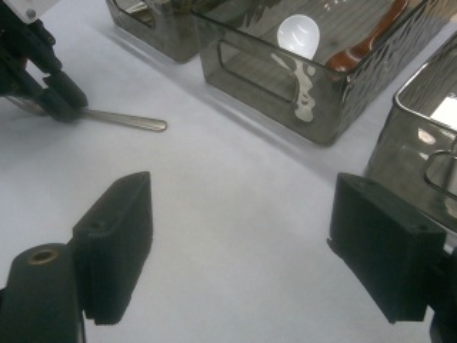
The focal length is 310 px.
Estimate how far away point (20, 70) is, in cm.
26.1
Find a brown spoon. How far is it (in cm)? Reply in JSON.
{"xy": [346, 60], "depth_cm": 28.8}
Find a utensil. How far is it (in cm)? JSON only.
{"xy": [299, 29], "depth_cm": 32.2}
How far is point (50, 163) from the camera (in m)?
0.289
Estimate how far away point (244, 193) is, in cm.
24.4
